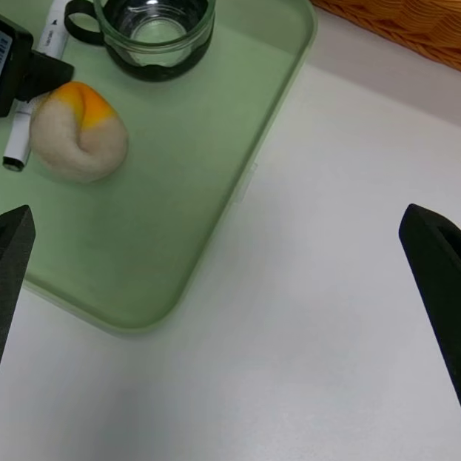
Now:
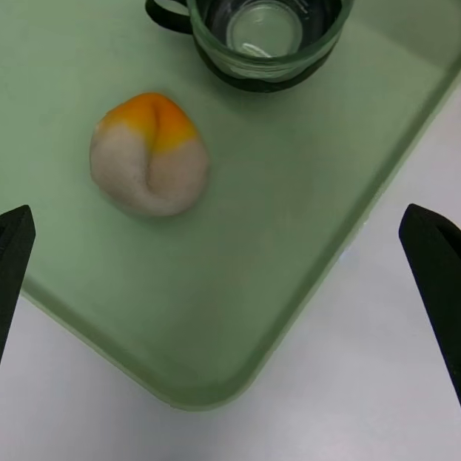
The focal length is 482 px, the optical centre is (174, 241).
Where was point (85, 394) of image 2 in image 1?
[41, 338]
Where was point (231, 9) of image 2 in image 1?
[132, 23]
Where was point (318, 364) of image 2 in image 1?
[233, 281]
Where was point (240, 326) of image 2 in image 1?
[167, 260]
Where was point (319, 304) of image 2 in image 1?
[227, 234]
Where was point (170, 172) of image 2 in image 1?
[95, 137]
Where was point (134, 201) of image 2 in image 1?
[68, 158]
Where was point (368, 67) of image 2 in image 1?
[239, 57]
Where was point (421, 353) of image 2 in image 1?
[311, 260]
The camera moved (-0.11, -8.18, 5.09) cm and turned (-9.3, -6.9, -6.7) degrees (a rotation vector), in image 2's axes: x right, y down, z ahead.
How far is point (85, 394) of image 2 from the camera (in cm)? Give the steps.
Match in image 1: (41, 338)
Lens distortion: small
With the camera's turn undone = (41, 338) rotated by (9.3, 6.9, 6.7) degrees = (98, 245)
Shift in y = 245 - 394 = -149 px
Pixels from centre = 245 - 241 = 4 px
Depth = (focal length · move down - pixels from centre · move ahead) / shift = (482 · (-8.18) - 4 · 5.09) / (-149) = (-3942.76 - 20.36) / (-149) = -3963.12 / (-149) = 26.6 cm
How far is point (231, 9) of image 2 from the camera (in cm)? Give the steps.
Match in image 1: (132, 23)
Lens distortion: small
With the camera's turn undone = (132, 23) rotated by (9.3, 6.9, 6.7) degrees = (222, -80)
Shift in y = -80 - 9 = -89 px
Pixels from centre = -80 - 241 = -321 px
Depth = (focal length · move down - pixels from centre · move ahead) / shift = (482 · (-8.18) - (-321) · 5.09) / (-89) = (-3942.76 - (-1633.89)) / (-89) = -2308.87 / (-89) = 25.9 cm
